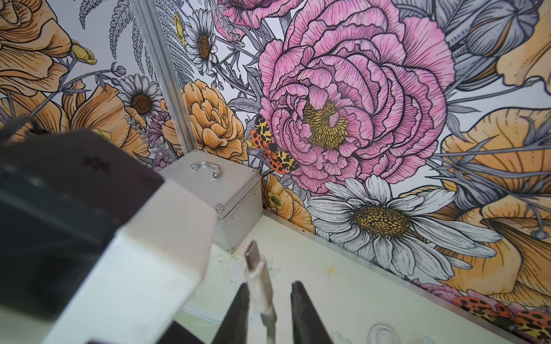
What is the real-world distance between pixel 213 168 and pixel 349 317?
1.474 feet

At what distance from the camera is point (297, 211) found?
22.36 inches

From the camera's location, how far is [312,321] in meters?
0.07

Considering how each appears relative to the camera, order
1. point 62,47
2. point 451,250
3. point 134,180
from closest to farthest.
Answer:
point 134,180
point 451,250
point 62,47

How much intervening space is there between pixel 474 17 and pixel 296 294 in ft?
1.11

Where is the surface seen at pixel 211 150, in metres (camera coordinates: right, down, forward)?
(-0.200, -0.093, 0.654)

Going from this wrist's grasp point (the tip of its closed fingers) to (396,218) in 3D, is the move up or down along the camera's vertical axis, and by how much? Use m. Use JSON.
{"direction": "down", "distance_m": 0.024}

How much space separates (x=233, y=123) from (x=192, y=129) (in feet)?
0.68

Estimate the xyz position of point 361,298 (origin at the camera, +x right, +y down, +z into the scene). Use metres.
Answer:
(0.198, 0.241, 0.421)

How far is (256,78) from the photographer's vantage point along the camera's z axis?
16.36 inches

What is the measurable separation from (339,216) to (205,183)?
343 millimetres

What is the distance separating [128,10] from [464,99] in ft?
2.28

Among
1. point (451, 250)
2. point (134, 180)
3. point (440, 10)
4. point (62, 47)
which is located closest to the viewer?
point (134, 180)

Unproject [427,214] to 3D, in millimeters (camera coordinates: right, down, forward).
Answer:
(287, 60, 352)

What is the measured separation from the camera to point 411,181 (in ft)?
1.12

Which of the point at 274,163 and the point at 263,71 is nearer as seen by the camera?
the point at 263,71

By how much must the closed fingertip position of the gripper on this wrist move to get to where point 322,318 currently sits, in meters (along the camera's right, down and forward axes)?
(0.107, 0.214, 0.301)

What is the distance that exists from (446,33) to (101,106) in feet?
2.21

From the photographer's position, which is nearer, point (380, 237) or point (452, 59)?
point (452, 59)

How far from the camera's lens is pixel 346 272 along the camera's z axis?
463 mm

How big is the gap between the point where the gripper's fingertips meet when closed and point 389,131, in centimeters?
32.7

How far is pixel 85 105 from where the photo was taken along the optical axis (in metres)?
0.45

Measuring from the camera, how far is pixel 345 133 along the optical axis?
36.7 cm

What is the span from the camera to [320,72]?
0.34 m

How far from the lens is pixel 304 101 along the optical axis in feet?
1.25

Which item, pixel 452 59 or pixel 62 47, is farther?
pixel 62 47

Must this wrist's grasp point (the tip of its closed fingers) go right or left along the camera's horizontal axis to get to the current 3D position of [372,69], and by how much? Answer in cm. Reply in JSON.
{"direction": "right", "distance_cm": 15.5}
